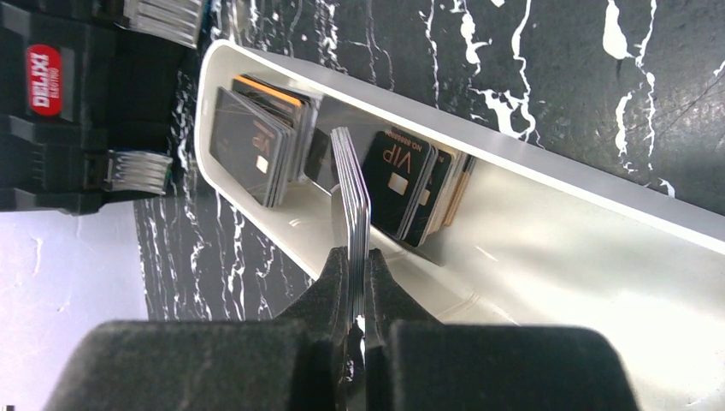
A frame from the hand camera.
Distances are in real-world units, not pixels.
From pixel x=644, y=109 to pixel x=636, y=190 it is 4.1 centimetres.
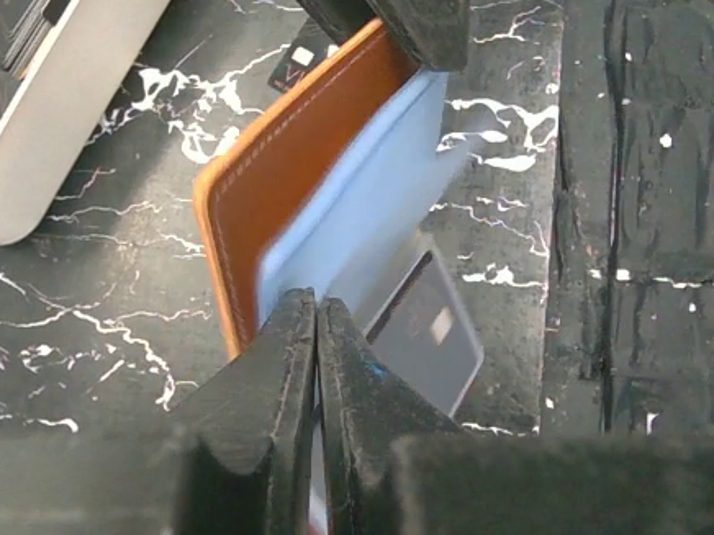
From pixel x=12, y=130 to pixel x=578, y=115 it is 30.5 centimetres.
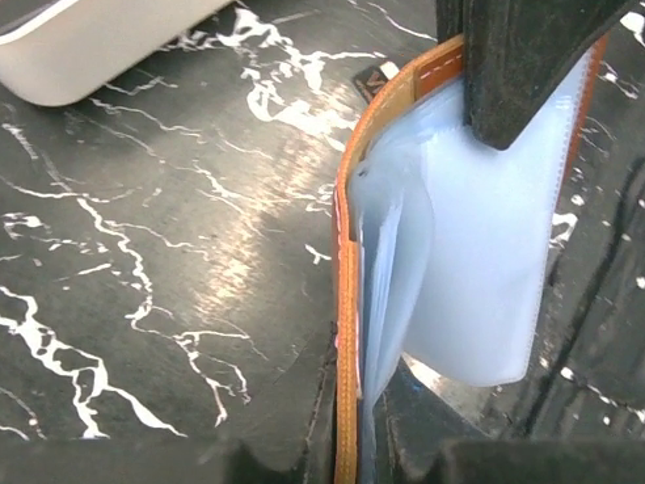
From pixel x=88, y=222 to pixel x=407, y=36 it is 22.7 centimetres.
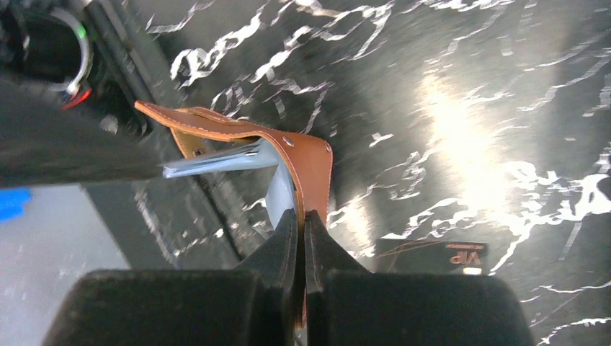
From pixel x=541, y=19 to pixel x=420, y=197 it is 13.9 centimetres.
